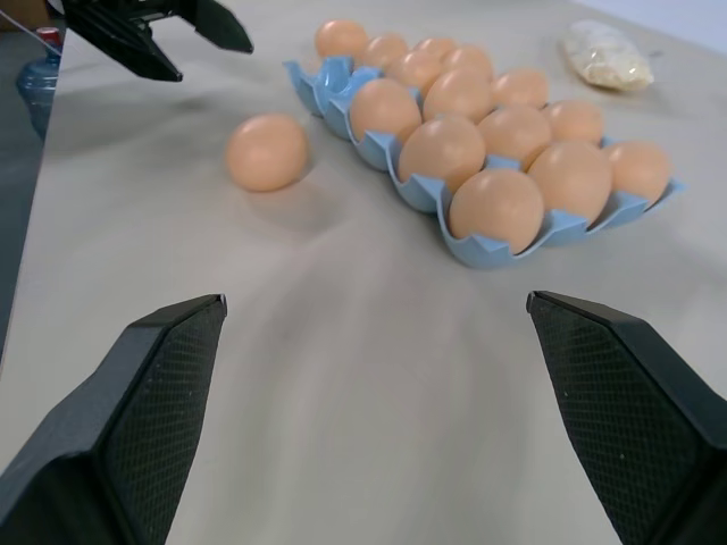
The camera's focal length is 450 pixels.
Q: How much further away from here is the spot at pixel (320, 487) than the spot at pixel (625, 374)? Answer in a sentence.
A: The extra depth of the spot at pixel (320, 487) over the spot at pixel (625, 374) is 2.9 inches.
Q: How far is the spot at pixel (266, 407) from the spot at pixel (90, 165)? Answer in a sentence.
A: The spot at pixel (266, 407) and the spot at pixel (90, 165) sit about 7.6 inches from each other.
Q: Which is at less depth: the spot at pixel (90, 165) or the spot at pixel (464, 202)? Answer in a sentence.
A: Of the two, the spot at pixel (90, 165) and the spot at pixel (464, 202), the one nearest the camera is the spot at pixel (464, 202).
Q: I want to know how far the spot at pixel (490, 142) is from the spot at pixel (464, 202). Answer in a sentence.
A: Between the spot at pixel (490, 142) and the spot at pixel (464, 202), the distance is 2.4 inches.
